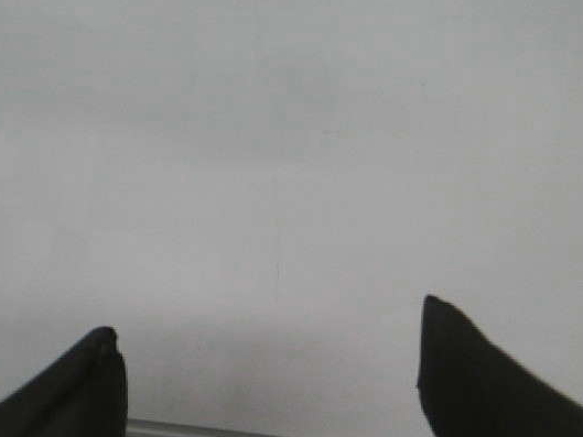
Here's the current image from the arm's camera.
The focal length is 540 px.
1. depth of pixel <79, 115>
1. 53cm
2. 30cm
3. 17cm
2
2. Find which of pixel <332, 432> and pixel <470, 410> lies farther from the camera.
1. pixel <332, 432>
2. pixel <470, 410>
1
3. How far away from the viewer does pixel <77, 117> sit?
1. 18cm
2. 30cm
2
4. How far are pixel <97, 227> and pixel <470, 410> from each other?
1. 28cm
2. 56cm
1
5. Out of pixel <97, 227> and pixel <0, 46>, which one is the farther away?
1. pixel <0, 46>
2. pixel <97, 227>
2
6. Tell me the distance from the viewpoint to pixel <550, 124>.
1. 14cm
2. 29cm
2
